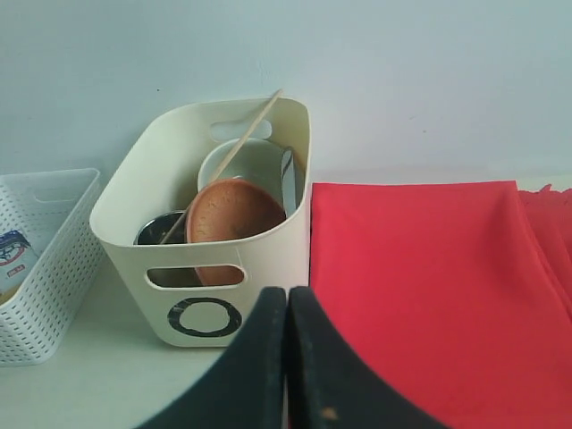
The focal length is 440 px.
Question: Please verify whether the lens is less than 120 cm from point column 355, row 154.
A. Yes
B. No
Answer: A

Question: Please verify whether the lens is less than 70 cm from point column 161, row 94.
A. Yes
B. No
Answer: A

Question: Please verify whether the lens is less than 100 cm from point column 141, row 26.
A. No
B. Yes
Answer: B

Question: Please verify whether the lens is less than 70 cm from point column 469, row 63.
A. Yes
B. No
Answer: A

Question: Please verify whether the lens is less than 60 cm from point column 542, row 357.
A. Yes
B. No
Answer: A

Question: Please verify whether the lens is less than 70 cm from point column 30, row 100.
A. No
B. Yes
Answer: B

